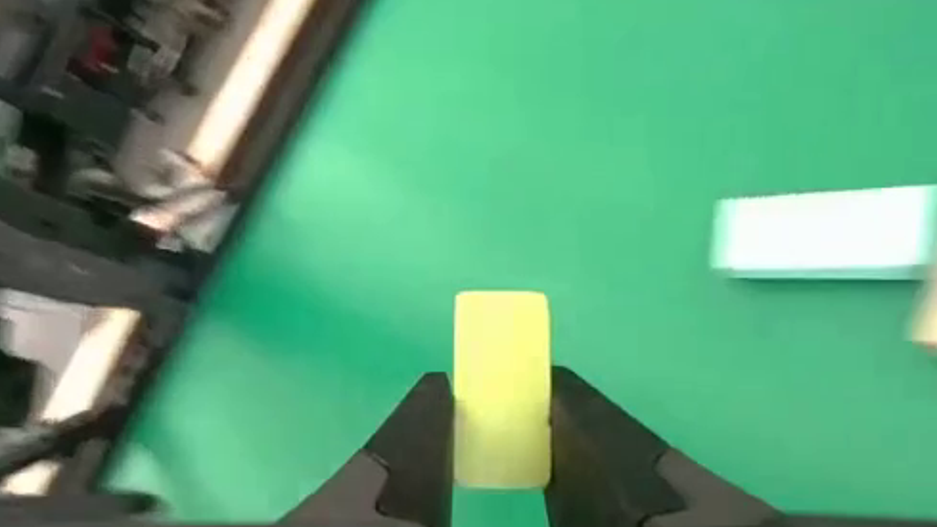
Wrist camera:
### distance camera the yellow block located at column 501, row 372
9.7 centimetres.

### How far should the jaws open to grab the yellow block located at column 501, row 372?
1.5 centimetres.

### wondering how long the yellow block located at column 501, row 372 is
3.1 centimetres.

